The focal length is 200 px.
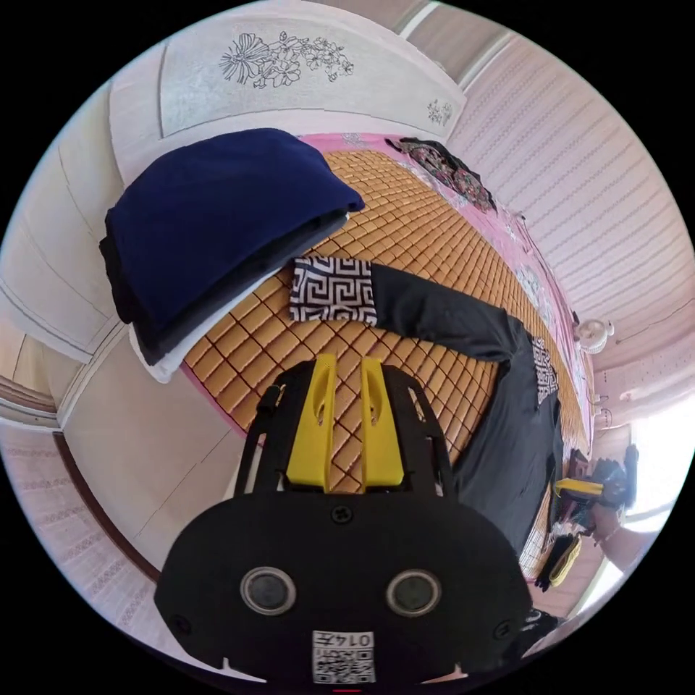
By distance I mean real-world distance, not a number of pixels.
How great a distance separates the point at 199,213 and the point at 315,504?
0.746 feet

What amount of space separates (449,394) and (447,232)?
0.43 m

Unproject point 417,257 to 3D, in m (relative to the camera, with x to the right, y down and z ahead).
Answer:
(0.131, -0.188, 0.365)

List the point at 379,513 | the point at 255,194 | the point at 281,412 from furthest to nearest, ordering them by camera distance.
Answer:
the point at 255,194
the point at 281,412
the point at 379,513

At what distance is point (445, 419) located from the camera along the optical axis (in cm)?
27.7

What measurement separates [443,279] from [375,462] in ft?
1.32

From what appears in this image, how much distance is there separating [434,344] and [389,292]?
10.7cm

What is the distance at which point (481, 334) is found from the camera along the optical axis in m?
0.35

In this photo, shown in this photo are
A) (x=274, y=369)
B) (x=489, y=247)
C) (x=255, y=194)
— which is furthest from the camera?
(x=489, y=247)

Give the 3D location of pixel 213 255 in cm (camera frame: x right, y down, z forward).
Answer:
(-12.0, -8.5, 14.2)

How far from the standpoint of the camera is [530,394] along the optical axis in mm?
382

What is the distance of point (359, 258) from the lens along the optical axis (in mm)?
308

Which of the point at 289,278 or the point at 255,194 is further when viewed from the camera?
the point at 289,278

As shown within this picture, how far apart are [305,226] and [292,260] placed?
0.228 ft

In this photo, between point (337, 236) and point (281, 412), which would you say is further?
point (337, 236)

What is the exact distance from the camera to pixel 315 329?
0.25 metres

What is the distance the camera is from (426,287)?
0.33 metres

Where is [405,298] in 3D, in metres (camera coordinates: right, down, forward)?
(0.083, -0.084, 0.301)

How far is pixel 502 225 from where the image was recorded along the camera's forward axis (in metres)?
0.75

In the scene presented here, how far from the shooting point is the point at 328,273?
276 millimetres

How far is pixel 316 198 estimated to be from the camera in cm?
17.6

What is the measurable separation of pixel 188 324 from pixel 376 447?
0.683ft

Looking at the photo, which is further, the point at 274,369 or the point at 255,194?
the point at 274,369
